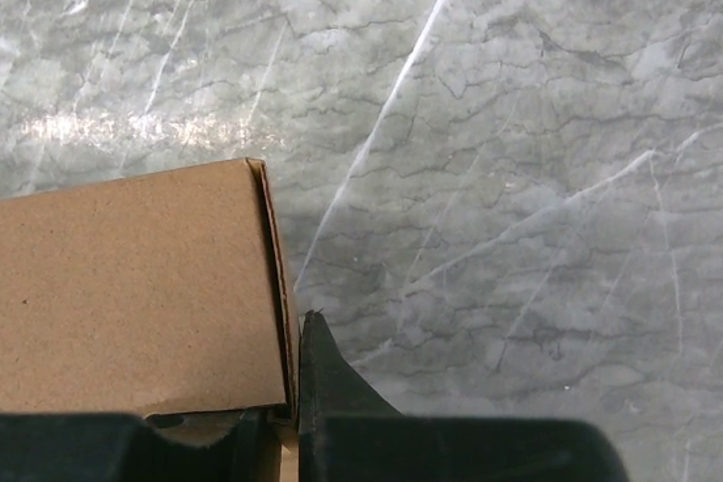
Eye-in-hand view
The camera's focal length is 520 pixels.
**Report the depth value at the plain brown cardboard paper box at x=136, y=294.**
Roughly 9.4 centimeters.

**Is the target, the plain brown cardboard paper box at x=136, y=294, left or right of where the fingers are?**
Left, no doubt.

